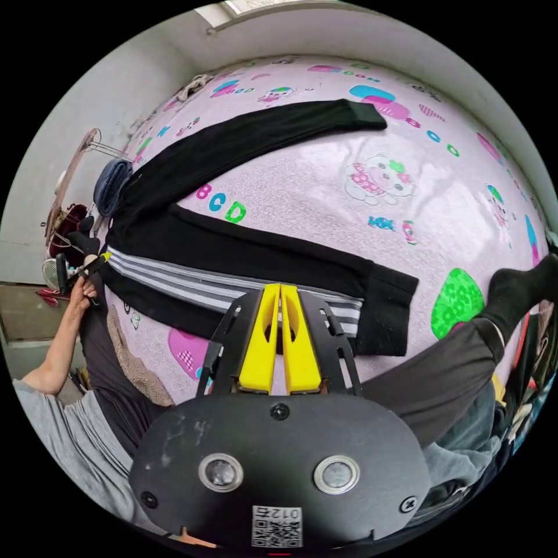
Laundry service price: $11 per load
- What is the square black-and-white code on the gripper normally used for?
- Being scanned to read information
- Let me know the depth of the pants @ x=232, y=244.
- 291 millimeters.
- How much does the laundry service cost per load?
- $11
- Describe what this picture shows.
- A fisheye view over a gripper with yellow jaws shows black pants with striped sides spread on a pink printed sheet, with a person sitting beside them.
